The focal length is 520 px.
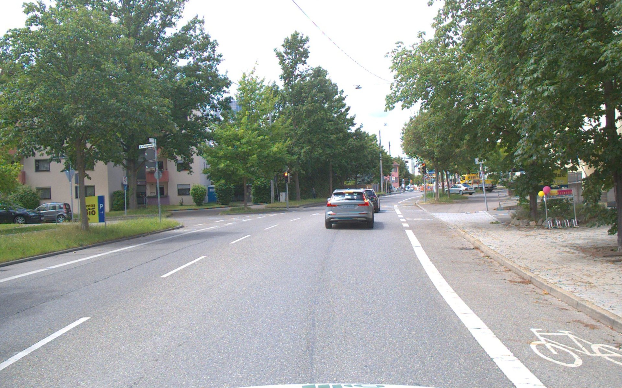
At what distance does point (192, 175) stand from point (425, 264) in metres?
52.5

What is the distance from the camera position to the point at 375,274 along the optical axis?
9.32 meters

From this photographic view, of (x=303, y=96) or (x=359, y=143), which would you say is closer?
(x=303, y=96)

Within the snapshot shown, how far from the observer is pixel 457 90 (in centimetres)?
2044

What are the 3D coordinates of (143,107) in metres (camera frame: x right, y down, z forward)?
(-6.22, -2.86, 18.79)

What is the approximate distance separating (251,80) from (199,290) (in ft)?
123

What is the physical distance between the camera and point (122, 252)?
14956mm

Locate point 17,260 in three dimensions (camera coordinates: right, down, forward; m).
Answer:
(-7.70, 1.72, 13.52)

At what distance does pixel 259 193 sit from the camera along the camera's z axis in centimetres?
6289

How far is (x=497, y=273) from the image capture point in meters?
9.74

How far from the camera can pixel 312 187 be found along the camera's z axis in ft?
237

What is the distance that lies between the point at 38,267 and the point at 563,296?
1119cm

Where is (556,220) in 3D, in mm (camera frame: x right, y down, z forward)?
(8457, 993, 18439)

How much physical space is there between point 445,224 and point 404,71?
6507mm

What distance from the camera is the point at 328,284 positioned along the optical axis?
8.51 metres

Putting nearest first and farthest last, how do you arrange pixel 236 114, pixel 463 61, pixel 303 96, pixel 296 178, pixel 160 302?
pixel 160 302 → pixel 463 61 → pixel 236 114 → pixel 303 96 → pixel 296 178

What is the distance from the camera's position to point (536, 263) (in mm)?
10373

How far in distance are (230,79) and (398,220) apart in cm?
3165

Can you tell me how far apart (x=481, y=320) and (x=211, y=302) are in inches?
140

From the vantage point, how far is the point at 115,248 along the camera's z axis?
16.5 m

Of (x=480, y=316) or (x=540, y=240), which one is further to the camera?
(x=540, y=240)

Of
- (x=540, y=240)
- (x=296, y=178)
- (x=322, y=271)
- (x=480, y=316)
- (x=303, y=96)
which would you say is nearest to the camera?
(x=480, y=316)

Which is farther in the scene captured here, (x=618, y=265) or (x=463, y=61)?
(x=463, y=61)
